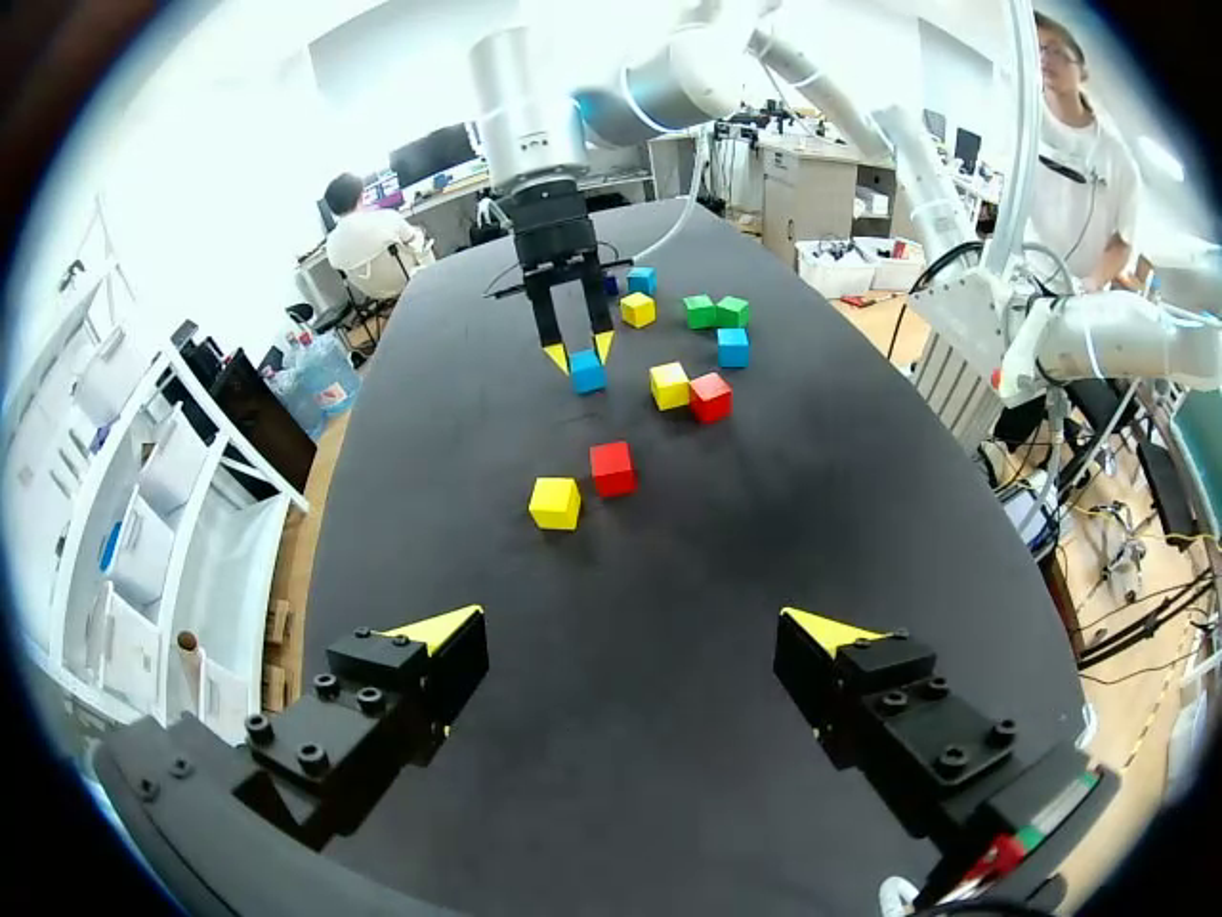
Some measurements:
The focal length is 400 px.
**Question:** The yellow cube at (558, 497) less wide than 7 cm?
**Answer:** yes

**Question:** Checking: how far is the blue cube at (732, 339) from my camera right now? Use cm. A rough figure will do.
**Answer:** 39 cm

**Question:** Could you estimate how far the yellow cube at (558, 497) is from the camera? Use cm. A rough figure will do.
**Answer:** 30 cm

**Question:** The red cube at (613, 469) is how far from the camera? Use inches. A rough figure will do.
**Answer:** 12 in

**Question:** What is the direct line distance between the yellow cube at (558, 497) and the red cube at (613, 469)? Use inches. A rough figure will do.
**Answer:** 2 in

